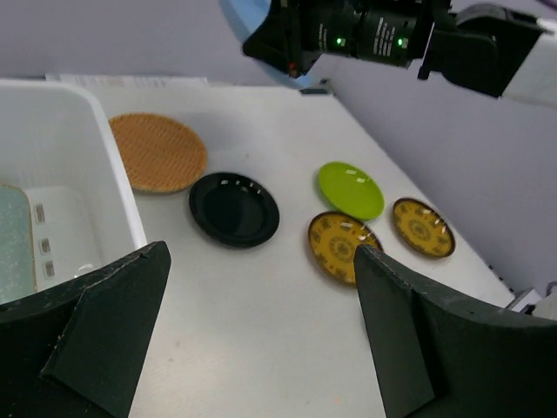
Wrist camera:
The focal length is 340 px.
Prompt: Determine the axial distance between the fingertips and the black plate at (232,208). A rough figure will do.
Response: 0.28 m

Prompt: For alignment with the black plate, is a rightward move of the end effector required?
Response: No

